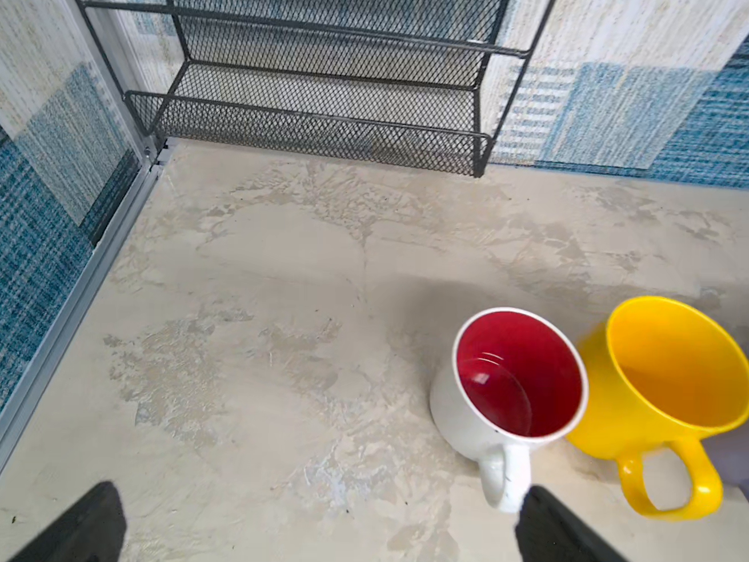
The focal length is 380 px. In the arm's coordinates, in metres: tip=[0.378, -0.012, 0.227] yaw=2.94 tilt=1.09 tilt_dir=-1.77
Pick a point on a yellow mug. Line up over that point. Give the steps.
Yellow mug: at (668, 367)
Where the gripper would land: (332, 558)
Error right in the image ≈ 0.239 m
Error up in the image ≈ 0.099 m
Image right, in the arm's axes = (cos(yaw), sin(yaw)) = (cos(2.94), sin(2.94)) = (-0.980, 0.200)
Image up, in the arm's axes = (-sin(yaw), cos(yaw)) = (-0.200, -0.980)
Move = error right × image right + error up × image up = 0.239 × (-0.980, 0.200) + 0.099 × (-0.200, -0.980) = (-0.254, -0.049) m
Target = tip + move = (0.378, -0.012) + (-0.254, -0.049) = (0.124, -0.061) m
Length of the move = √((-0.254)² + (-0.049)²) = 0.259 m
Lined up before the move (within 0.02 m)? 0.259 ≥ 0.02, so no
